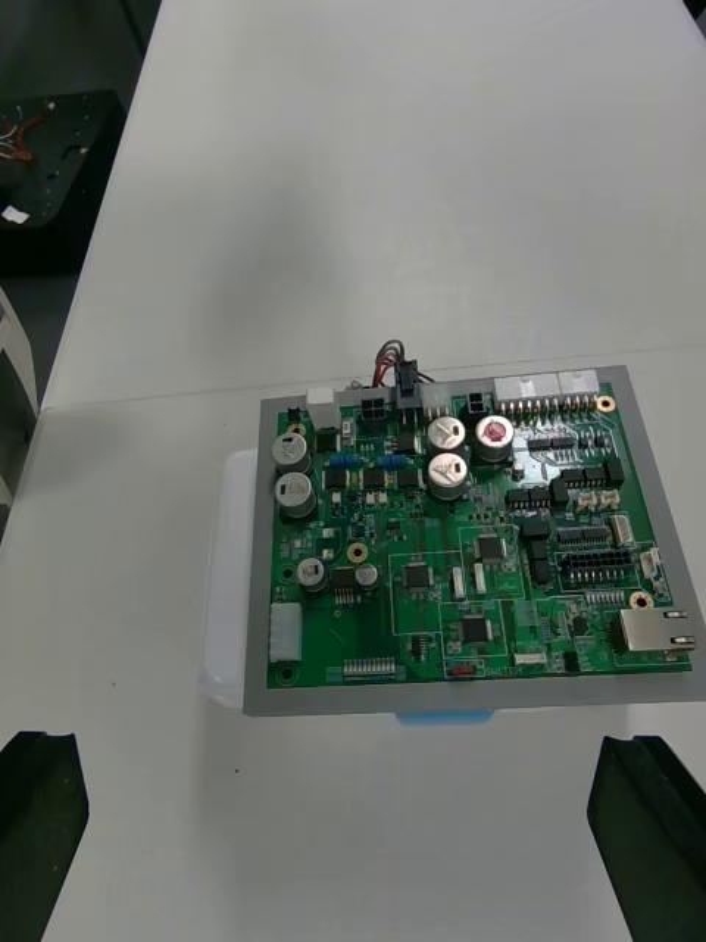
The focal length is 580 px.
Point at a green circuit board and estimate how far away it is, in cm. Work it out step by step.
Position in the image: (469, 586)
Edge pixels: (273, 548), (652, 527)
Apparent size = √((652 - 273)² + (548 - 527)²) = 380 px
Actual size ≈ 17.1 cm
Depth = focal length · actual size / apparent size = 580 · 17.1 / 380 = 26.1 cm
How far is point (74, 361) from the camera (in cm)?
55.4
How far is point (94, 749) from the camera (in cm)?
37.6
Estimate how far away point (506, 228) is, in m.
0.563
